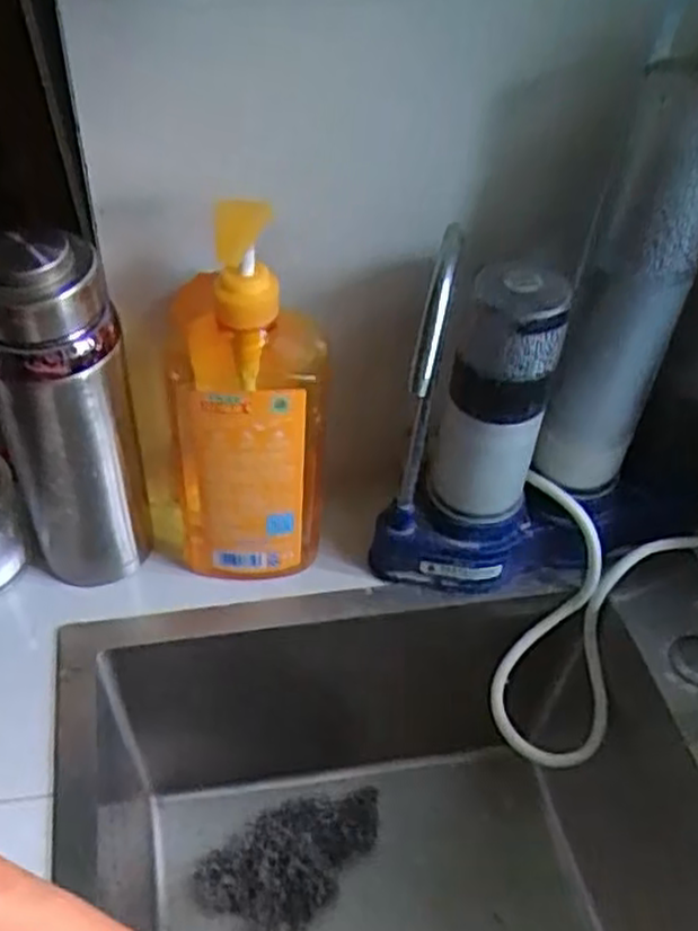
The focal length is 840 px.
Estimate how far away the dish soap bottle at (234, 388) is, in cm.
53.0
